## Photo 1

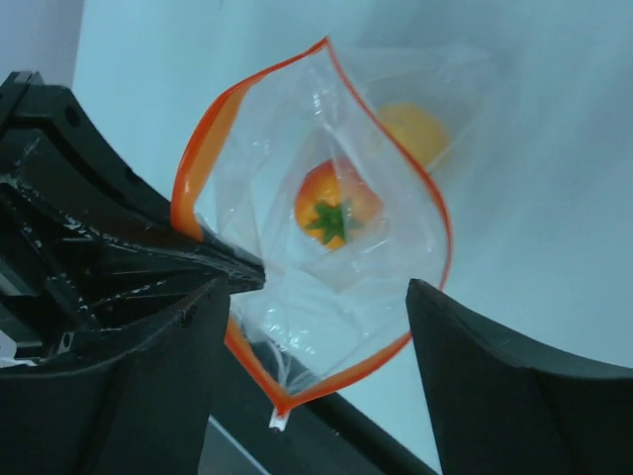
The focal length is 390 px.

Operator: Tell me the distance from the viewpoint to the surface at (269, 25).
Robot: 38.5 cm.
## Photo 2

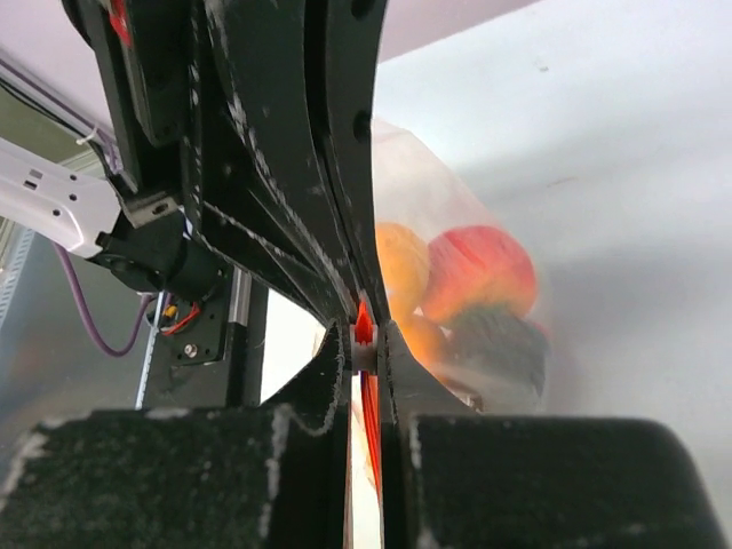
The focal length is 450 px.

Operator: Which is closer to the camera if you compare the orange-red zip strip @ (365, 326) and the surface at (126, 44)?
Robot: The surface at (126, 44).
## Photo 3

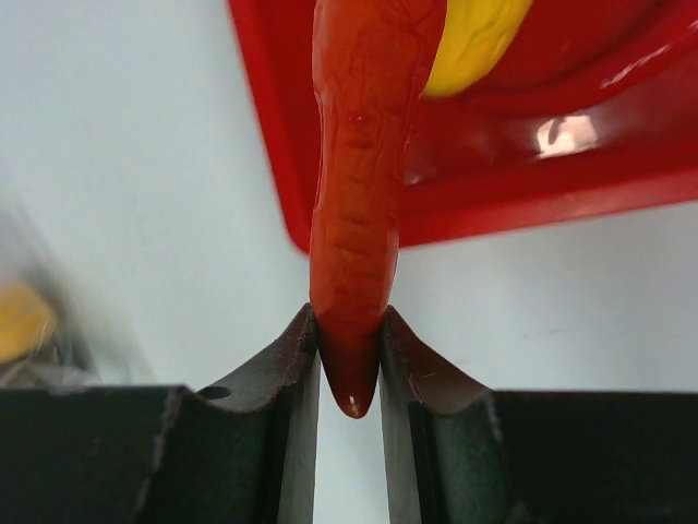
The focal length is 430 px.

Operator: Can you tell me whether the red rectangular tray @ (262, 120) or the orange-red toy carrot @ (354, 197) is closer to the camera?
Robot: The orange-red toy carrot.
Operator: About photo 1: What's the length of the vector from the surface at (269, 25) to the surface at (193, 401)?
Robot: 37.8 cm.
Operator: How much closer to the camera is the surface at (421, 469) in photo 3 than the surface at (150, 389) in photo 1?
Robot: 2.3 cm.
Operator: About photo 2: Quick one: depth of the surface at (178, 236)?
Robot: 45.6 cm.
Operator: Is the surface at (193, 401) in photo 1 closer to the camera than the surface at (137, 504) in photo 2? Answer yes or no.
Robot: No.
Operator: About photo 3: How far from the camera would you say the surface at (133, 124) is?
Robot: 33.0 cm.
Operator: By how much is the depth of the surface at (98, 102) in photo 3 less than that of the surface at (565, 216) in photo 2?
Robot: 5.3 cm.
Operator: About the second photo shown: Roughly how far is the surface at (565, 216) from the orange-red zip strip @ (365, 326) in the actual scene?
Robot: 31.3 cm.
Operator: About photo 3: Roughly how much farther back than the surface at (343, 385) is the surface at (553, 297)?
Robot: 14.0 cm.
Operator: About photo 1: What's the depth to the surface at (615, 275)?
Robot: 28.0 cm.
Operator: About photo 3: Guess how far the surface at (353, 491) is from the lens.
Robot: 35.8 cm.
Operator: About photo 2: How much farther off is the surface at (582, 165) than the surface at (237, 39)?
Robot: 30.0 cm.
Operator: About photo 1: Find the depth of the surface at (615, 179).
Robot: 27.2 cm.
